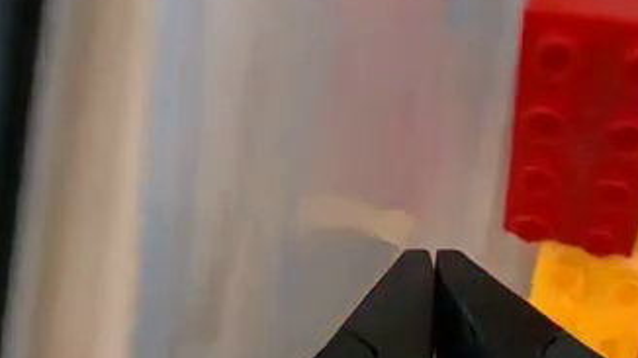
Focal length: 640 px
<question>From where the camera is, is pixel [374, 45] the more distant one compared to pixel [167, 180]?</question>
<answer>Nope</answer>
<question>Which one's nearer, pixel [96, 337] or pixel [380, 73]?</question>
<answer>Pixel [380, 73]</answer>
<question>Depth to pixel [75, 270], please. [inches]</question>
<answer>9.7 inches</answer>
